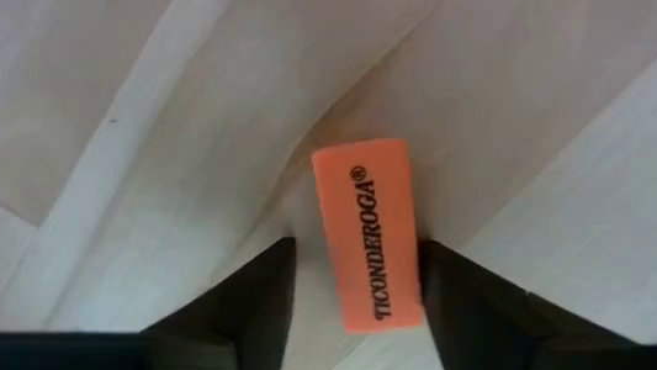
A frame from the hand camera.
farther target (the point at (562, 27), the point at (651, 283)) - the point at (651, 283)
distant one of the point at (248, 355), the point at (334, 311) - the point at (334, 311)
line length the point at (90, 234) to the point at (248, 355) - 0.065 m
